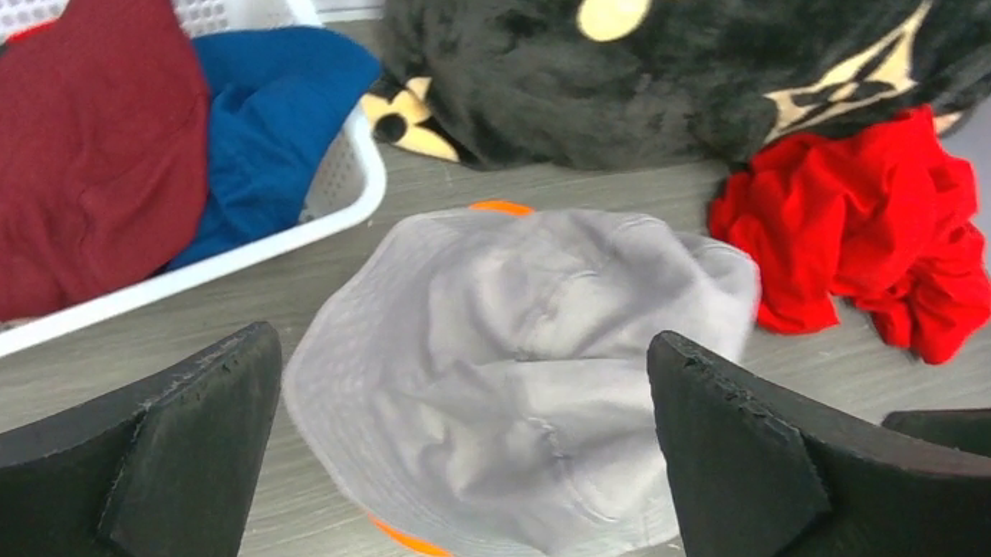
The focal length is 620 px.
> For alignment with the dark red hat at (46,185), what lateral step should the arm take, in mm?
left 260
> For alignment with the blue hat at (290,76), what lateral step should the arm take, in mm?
left 121
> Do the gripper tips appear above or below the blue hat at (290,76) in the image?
below
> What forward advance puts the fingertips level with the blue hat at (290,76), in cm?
29.2
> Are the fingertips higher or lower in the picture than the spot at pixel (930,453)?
higher
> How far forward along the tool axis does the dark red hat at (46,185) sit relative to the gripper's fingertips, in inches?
7.9
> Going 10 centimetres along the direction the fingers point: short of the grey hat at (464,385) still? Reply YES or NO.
NO
